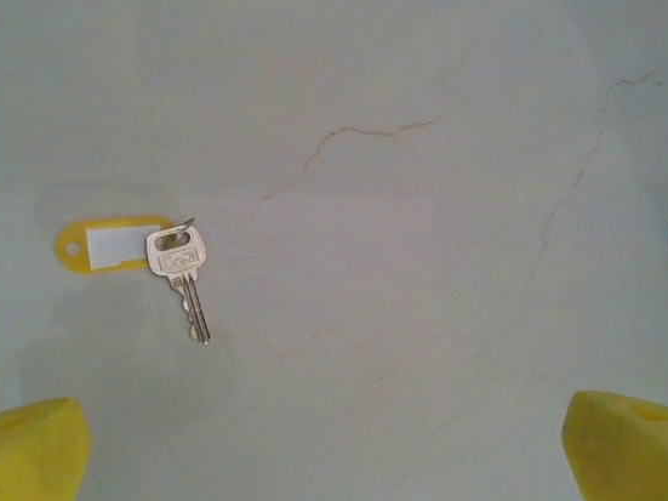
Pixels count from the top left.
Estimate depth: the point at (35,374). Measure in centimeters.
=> 18 cm
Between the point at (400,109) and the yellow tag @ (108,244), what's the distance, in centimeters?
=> 17 cm
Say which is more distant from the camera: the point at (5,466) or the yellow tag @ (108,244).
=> the yellow tag @ (108,244)
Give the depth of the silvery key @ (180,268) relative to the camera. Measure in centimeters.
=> 21 cm
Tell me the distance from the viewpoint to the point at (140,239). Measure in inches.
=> 8 in
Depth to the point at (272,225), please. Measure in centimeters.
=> 23 cm
